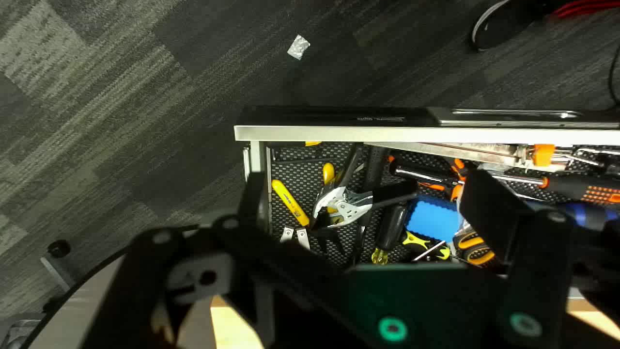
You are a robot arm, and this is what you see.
The z-distance from the camera to the spot at (x=219, y=137) is one thousand three hundred fifty-four millimetres.
The distance from the camera to the spot at (x=592, y=49) is one thousand one hundred seventy-six millimetres.
Along the camera's viewing axis, the spring clamp at pixel (x=343, y=206) is five hundred ten millimetres out.
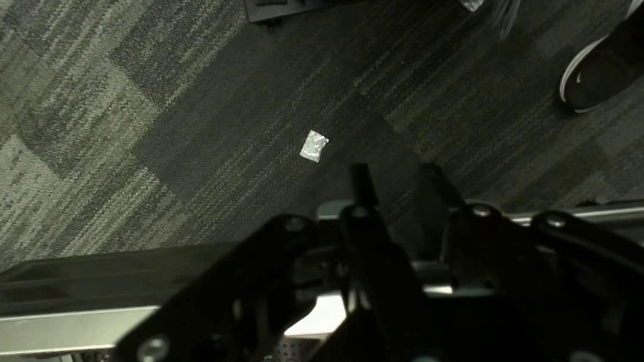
The z-distance from the camera to the spot at (x=468, y=108) is one thousand four millimetres.
The distance from the camera to the spot at (x=210, y=158) is one thousand one hundred thirty millimetres.
Along the camera's viewing axis, the spot at (x=352, y=83) is one thousand forty-two millimetres out.
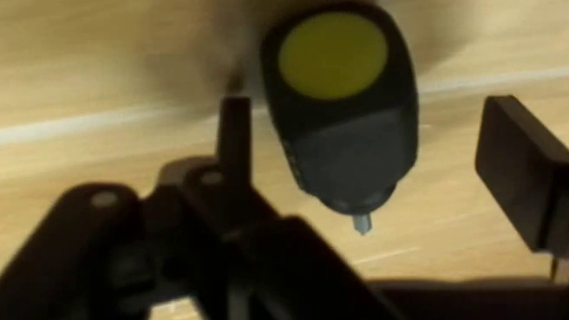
The z-distance from the camera to the spot at (x=297, y=19) is one hundred forty millimetres.
The distance from the camera to the spot at (x=232, y=6) is one hundred thirty-six millimetres.
Along the camera's viewing axis, the spot at (x=25, y=315) is eighty-eight millimetres out.
